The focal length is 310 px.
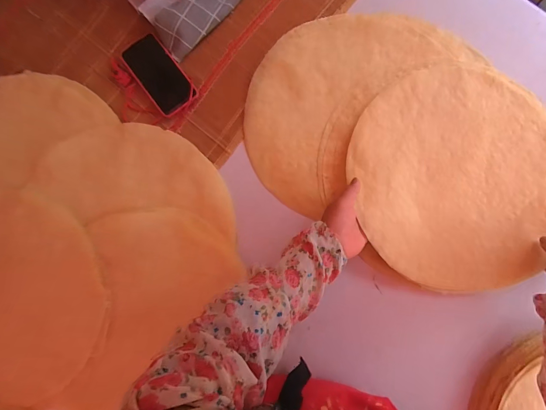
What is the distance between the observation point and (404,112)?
0.491 metres

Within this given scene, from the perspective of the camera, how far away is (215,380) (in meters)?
0.288

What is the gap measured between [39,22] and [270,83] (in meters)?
0.458

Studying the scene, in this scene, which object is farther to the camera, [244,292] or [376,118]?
[376,118]

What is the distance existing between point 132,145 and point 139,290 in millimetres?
251

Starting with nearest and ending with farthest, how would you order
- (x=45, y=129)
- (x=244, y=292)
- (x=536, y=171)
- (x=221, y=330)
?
1. (x=221, y=330)
2. (x=244, y=292)
3. (x=536, y=171)
4. (x=45, y=129)

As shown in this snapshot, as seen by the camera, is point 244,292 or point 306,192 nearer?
point 244,292

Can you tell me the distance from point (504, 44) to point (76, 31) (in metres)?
0.803

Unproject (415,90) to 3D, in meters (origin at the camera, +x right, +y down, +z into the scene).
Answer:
(0.240, -0.191, 0.489)

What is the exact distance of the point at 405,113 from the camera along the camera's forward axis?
0.491 metres

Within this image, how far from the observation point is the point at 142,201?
1.825 feet

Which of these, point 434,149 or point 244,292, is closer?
point 244,292

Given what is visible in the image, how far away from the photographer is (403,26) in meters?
0.518

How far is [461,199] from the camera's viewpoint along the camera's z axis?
479 mm

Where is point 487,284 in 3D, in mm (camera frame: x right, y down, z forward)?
(350, 130, 461)

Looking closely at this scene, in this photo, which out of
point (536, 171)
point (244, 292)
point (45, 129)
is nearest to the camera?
point (244, 292)

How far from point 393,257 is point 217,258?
29.4 centimetres

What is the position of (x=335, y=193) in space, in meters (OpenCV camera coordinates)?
(0.108, -0.019, 0.512)

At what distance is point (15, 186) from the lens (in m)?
0.561

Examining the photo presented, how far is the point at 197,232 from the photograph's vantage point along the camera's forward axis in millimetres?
538

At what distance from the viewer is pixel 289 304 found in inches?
14.77

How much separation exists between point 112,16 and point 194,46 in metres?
0.171
